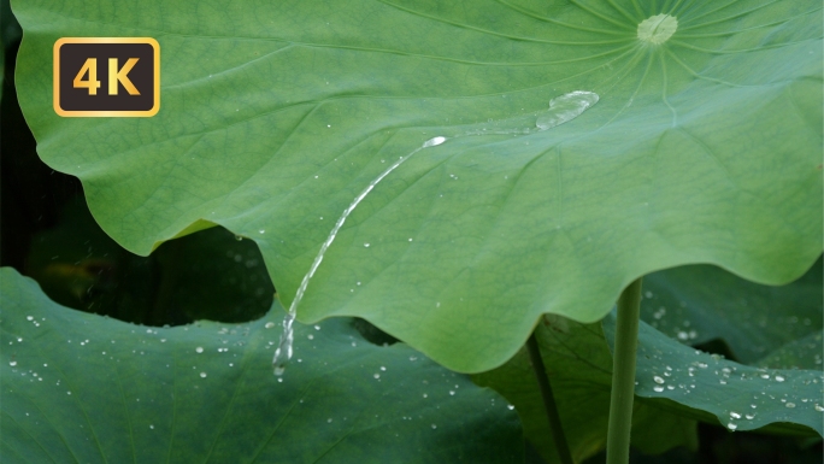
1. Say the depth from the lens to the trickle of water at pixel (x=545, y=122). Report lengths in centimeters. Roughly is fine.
roughly 49 centimeters
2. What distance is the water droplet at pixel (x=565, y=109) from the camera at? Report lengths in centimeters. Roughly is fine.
roughly 50 centimeters
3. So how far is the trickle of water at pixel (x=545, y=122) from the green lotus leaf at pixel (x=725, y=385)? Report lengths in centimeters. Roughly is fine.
roughly 15 centimeters
